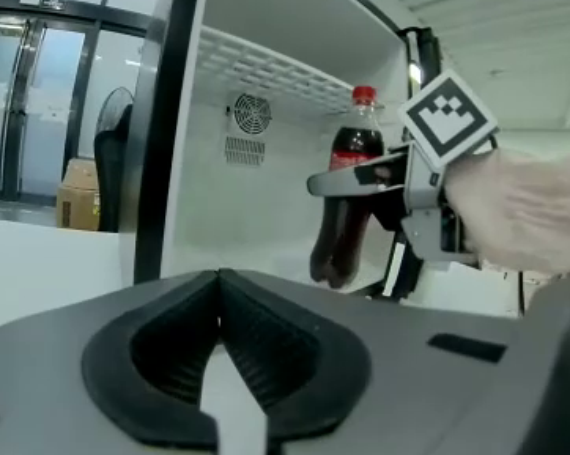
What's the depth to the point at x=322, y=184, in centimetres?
Its depth is about 25.7 centimetres.
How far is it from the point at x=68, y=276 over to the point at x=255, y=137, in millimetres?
That's roughly 408 millimetres.
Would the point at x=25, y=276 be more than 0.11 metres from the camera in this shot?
Yep.
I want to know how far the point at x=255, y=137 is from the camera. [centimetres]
Estimated at 43.1 centimetres.
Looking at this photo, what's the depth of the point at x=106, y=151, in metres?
Around 0.783 metres.
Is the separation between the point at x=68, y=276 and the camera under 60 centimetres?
Yep.
